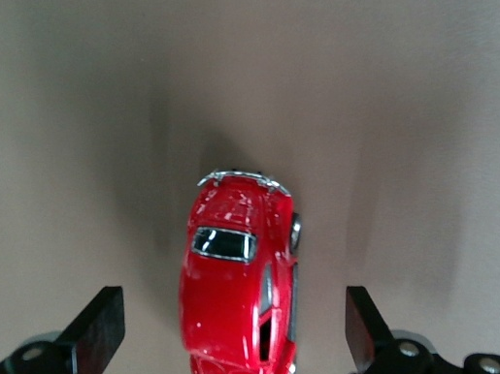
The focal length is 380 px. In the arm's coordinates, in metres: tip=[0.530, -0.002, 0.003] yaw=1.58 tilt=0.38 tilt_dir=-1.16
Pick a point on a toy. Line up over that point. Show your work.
Toy: pixel (237, 288)
Spot straight below the gripper: (235, 293)
Offset right in the image: about 0.012 m
Offset up in the image: about 0.022 m
Image right, in the arm's axes = (cos(yaw), sin(yaw)) = (cos(1.58), sin(1.58)) = (-0.009, 1.000)
Image up, in the arm's axes = (-sin(yaw), cos(yaw)) = (-1.000, -0.009)
Move = offset right * image right + offset up * image up = 0.012 * (-0.009, 1.000) + 0.022 * (-1.000, -0.009) = (-0.022, 0.012) m
Target = tip + move = (0.530, -0.002) + (-0.022, 0.012) = (0.508, 0.010) m
Distance to move = sqrt((-0.022)^2 + 0.012^2) = 0.025 m
Lined up before moving (within 0.02 m)? 0.025 >= 0.02, so no
